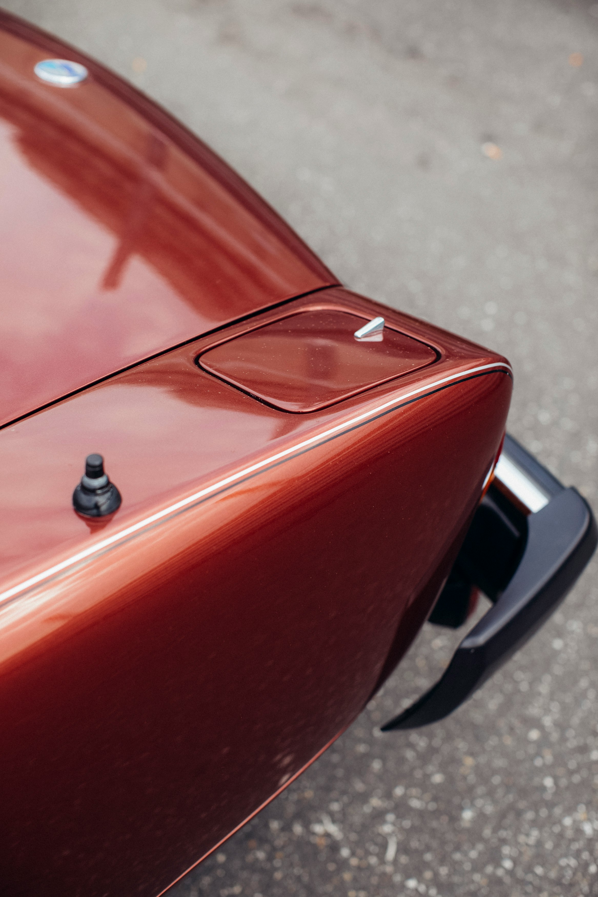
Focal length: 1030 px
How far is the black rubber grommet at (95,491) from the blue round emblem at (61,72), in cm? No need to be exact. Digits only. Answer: 62
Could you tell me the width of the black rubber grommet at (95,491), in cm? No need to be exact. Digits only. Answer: 4
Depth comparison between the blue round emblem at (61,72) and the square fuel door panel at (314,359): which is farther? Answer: blue round emblem
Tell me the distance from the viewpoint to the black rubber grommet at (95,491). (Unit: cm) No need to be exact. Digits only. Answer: 75
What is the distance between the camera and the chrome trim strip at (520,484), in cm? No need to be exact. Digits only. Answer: 112
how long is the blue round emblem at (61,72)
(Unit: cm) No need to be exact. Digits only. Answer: 6
